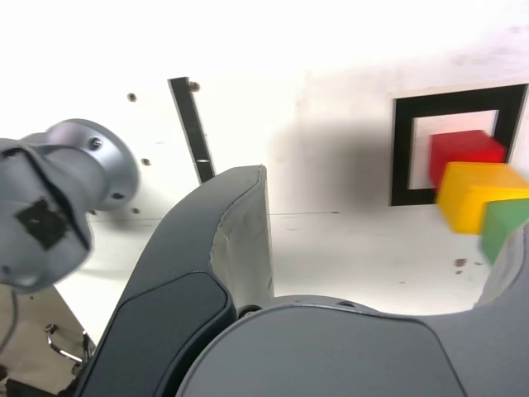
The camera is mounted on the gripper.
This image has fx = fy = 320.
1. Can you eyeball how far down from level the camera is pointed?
57°
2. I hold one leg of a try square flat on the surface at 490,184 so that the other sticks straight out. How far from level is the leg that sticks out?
3°
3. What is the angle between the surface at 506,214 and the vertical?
4°
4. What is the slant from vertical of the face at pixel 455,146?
1°
